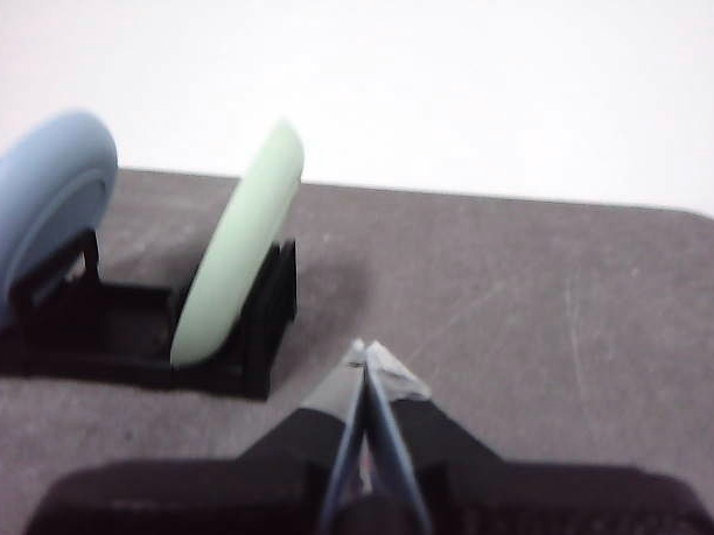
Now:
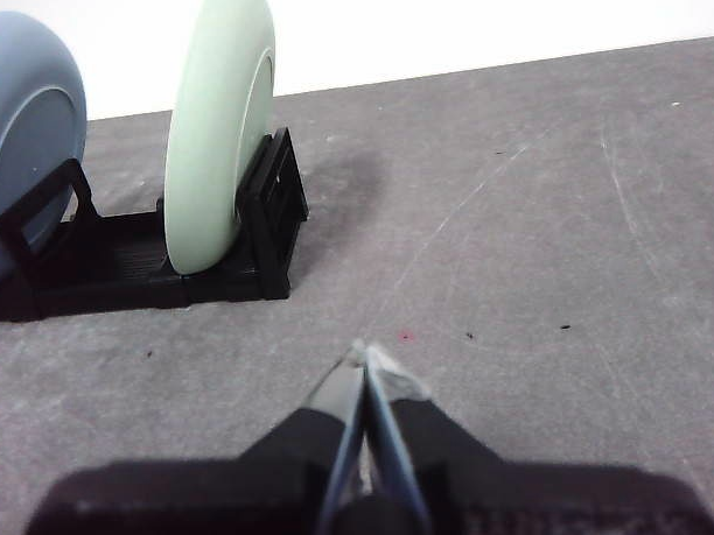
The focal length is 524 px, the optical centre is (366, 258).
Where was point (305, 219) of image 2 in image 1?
[292, 320]
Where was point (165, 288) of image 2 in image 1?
[153, 371]
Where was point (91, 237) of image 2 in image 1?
[89, 301]
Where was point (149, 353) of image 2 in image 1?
[128, 436]
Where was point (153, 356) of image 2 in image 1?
[131, 439]
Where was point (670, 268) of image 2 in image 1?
[608, 439]
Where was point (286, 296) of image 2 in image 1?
[264, 398]
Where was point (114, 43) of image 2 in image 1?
[142, 105]
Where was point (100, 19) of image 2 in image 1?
[134, 81]
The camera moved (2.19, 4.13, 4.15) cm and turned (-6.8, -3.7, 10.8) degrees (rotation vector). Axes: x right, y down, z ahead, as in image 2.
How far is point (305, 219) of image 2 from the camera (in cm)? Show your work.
Match in image 1: (292, 320)
Lens distortion: small
Without the rotation = (292, 320) rotated by (6.8, 3.7, -10.8) degrees = (333, 267)
Parallax in y = 267 − 219 = 48 px
Pixels from centre = 267 − 258 = 9 px
Depth = (focal length × move down − pixels from centre × move ahead) ÷ parallax = (524 × 4.13 − 9 × 4.15) ÷ 48 = (2164.12 − 37.35) ÷ 48 = 2126.77 ÷ 48 = 44.3 cm
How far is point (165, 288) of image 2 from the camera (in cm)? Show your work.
Match in image 1: (153, 371)
Lens distortion: small
Without the rotation = (153, 371) rotated by (6.8, 3.7, -10.8) degrees = (213, 339)
Parallax in y = 339 − 288 = 51 px
Pixels from centre = 339 − 258 = 81 px
Depth = (focal length × move down − pixels from centre × move ahead) ÷ parallax = (524 × 4.13 − 81 × 4.15) ÷ 51 = (2164.12 − 336.15) ÷ 51 = 1827.97 ÷ 51 = 35.8 cm
